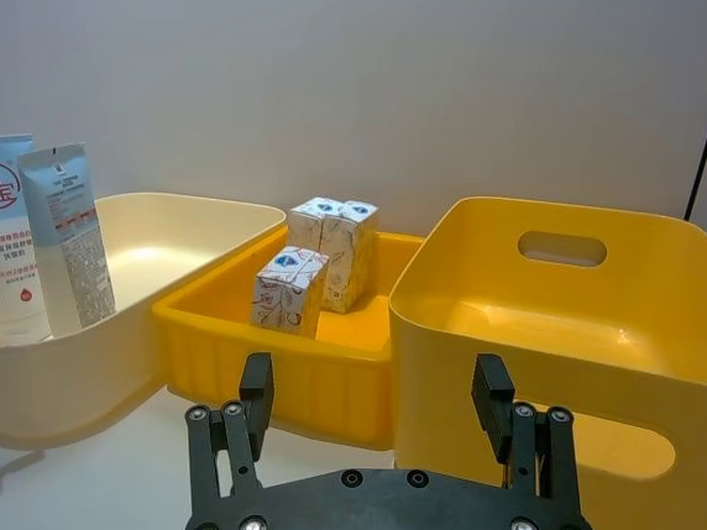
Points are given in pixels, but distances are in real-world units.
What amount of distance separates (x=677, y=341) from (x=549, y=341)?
0.101 meters

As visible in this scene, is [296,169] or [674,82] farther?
[296,169]

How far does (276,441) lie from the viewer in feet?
1.061

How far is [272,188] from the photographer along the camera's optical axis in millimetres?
569

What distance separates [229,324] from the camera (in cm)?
32.2

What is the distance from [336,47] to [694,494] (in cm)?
45.4

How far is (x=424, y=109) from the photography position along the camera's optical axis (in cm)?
48.1

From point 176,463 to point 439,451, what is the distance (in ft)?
0.544

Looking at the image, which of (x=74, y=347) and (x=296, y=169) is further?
(x=296, y=169)

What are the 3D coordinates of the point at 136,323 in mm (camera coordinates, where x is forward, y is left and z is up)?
(331, 150, -40)

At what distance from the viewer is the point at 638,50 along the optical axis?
405 mm

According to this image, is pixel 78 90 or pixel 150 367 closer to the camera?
pixel 150 367

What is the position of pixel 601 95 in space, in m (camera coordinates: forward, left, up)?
(0.425, -0.215, 0.147)

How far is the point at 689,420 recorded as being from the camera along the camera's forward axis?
20.0 centimetres

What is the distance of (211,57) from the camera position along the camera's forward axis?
0.539 m

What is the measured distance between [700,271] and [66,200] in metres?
0.485

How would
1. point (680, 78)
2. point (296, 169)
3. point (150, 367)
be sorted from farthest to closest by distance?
point (296, 169), point (680, 78), point (150, 367)

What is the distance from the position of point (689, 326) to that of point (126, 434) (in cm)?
42.9

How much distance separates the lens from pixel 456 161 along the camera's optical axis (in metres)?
0.487

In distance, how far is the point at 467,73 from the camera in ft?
1.495

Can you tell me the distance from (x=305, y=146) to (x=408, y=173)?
0.119 meters

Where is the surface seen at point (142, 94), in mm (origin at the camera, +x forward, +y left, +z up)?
(588, 258, 209)

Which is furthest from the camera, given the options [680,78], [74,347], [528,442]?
[680,78]
